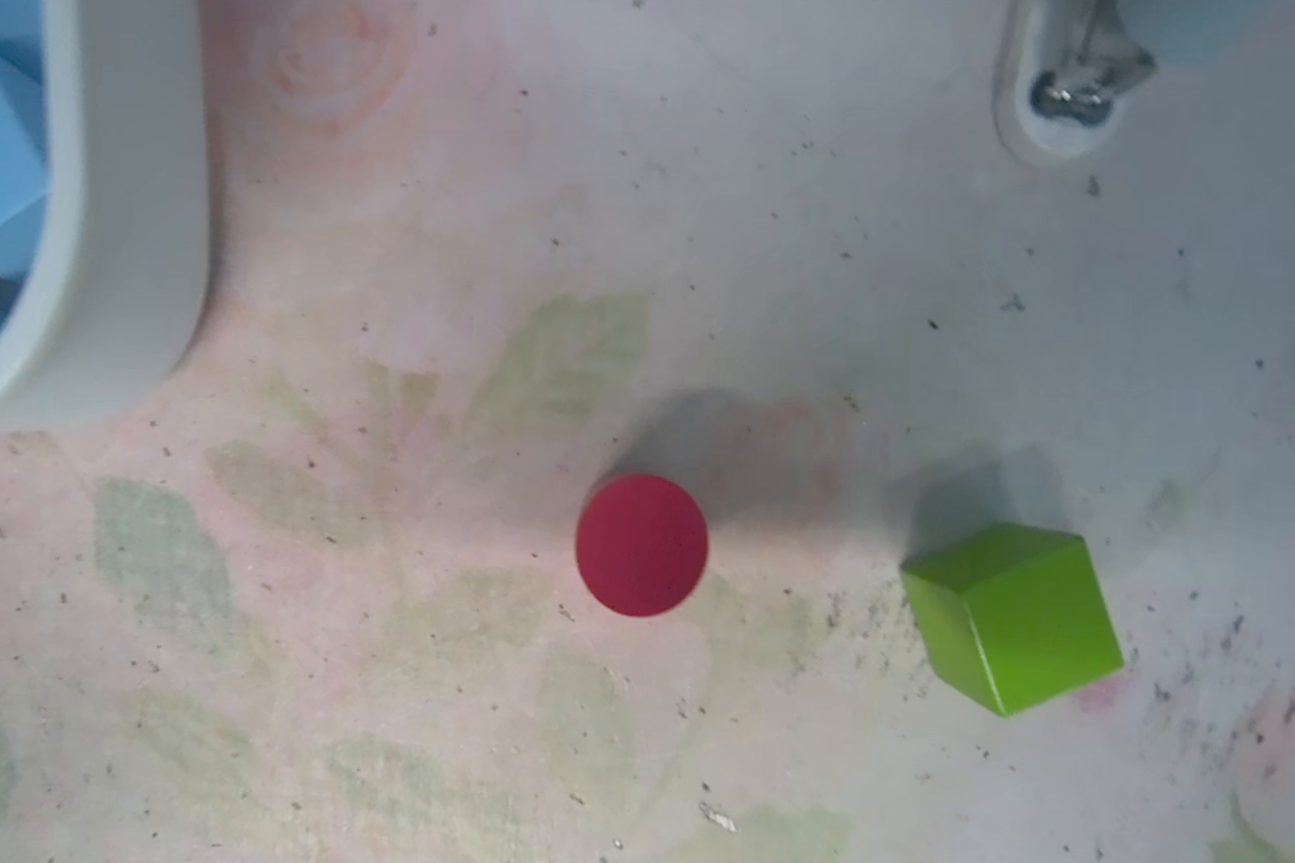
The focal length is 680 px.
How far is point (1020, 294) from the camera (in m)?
0.17
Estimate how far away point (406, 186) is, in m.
0.17
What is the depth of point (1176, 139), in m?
0.17
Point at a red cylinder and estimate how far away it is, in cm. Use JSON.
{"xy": [641, 545], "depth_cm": 15.0}
